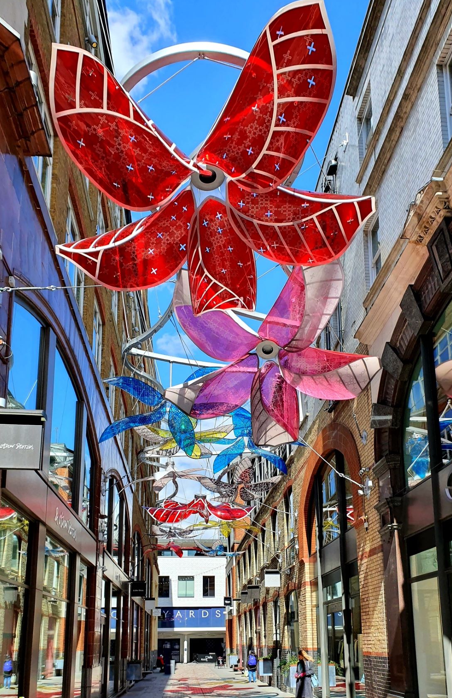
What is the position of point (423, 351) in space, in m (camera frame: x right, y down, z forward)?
(3.27, 0.04, 12.12)

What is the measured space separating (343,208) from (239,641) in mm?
47448

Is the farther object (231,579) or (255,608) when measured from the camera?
(231,579)

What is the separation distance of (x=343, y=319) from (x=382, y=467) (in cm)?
544

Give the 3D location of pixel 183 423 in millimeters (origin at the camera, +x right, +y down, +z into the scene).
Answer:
(-1170, 2024, 19980)

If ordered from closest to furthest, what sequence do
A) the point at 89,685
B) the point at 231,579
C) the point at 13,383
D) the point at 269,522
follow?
the point at 13,383 < the point at 89,685 < the point at 269,522 < the point at 231,579

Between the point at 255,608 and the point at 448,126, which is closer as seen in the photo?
the point at 448,126

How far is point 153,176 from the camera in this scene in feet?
26.7

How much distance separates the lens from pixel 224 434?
24.5m

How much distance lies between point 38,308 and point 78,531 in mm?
6346

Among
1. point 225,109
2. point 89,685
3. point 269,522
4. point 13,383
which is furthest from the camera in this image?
point 269,522

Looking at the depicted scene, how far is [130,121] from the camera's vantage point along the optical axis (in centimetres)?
784

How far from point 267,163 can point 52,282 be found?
489 centimetres

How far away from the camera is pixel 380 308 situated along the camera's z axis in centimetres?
1391

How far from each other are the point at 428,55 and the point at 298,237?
4.63m

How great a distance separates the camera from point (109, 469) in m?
21.8

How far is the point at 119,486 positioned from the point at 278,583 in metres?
6.76

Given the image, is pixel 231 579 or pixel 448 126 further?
pixel 231 579

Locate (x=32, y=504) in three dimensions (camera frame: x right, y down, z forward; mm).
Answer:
(-2602, 2092, 9870)

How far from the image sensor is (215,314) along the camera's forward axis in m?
12.9

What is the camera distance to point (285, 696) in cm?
2388

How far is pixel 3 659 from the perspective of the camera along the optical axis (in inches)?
346

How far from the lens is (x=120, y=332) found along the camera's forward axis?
26.3 meters
